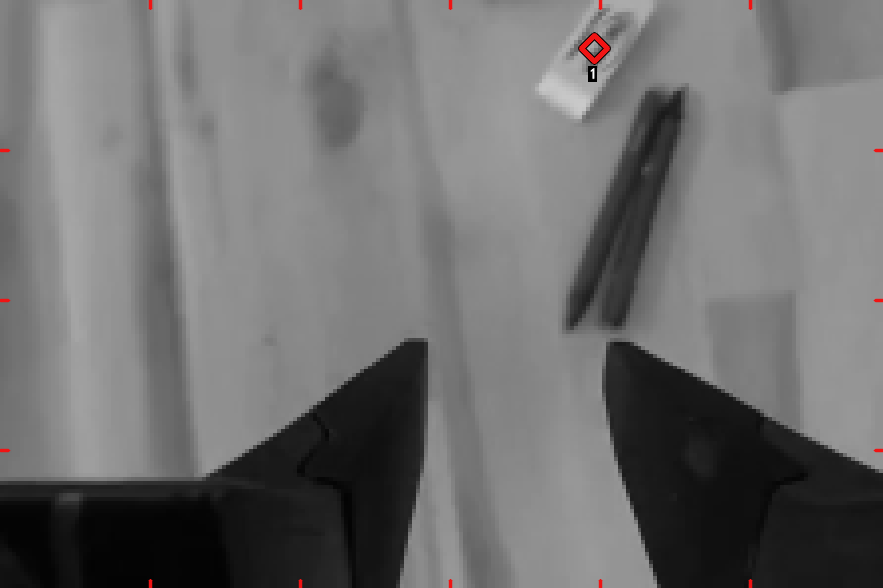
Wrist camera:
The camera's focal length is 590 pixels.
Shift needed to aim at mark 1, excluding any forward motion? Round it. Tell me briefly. Adjust 3 centimeters to the right and 6 centimeters up.
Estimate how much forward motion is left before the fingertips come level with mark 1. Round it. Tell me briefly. Around 12 centimeters to go.
